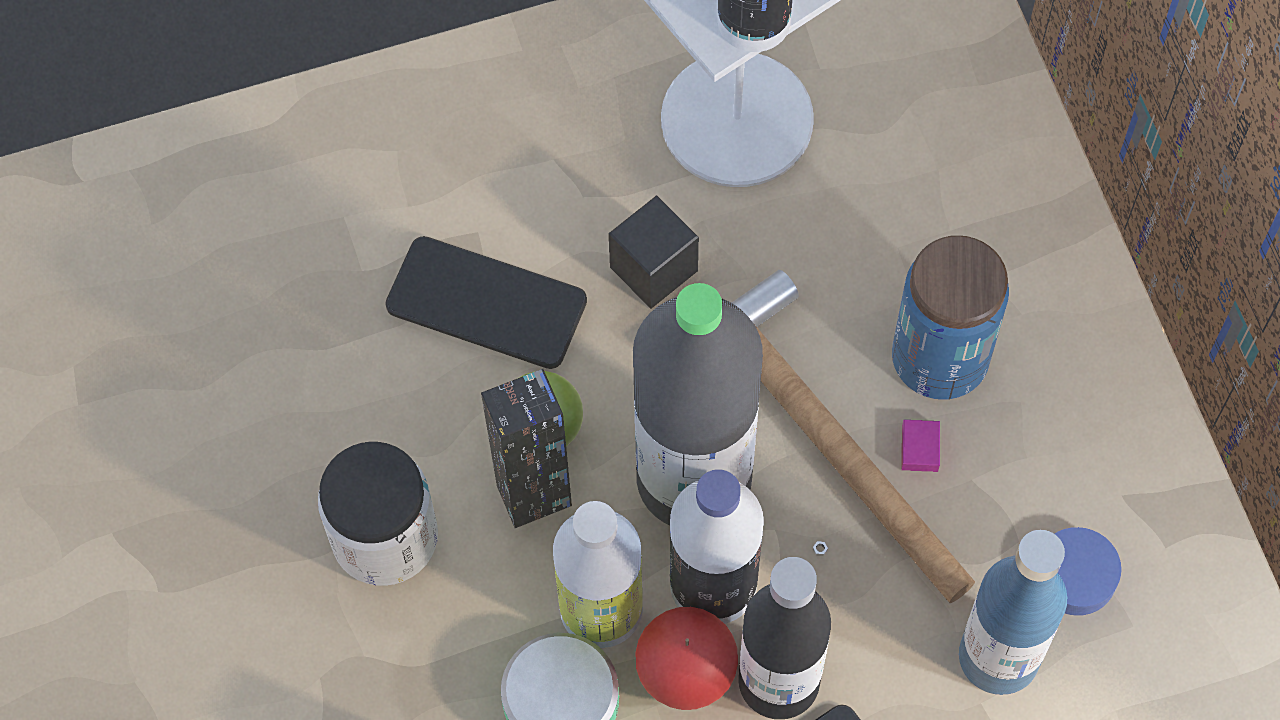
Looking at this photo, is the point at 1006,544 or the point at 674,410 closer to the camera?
the point at 674,410

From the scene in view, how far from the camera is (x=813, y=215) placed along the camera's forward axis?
203.1cm

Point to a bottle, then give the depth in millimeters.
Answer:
(784, 642), 1722 millimeters

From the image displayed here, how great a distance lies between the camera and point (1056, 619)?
1.745m

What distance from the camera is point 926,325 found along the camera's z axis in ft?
6.086

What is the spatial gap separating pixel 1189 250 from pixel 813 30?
384 mm

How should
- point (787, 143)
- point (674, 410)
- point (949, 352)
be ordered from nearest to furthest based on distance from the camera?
point (674, 410) → point (949, 352) → point (787, 143)

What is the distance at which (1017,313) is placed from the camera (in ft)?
6.545

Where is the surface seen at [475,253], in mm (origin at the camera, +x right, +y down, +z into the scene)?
(-129, -84, 2012)

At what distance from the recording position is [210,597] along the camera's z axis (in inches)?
75.12

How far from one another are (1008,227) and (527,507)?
1.476 ft

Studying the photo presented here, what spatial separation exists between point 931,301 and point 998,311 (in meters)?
0.053

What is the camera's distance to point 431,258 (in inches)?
79.11

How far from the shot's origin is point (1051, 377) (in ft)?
6.473

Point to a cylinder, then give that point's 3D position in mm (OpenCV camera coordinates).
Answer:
(1088, 570), at (331, 155, 1887)

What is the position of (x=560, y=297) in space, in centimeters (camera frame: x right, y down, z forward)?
(-6.2, -4.9, 199.5)

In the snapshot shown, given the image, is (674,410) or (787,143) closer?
(674,410)

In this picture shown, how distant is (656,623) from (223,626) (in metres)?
0.327

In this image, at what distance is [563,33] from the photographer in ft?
6.888
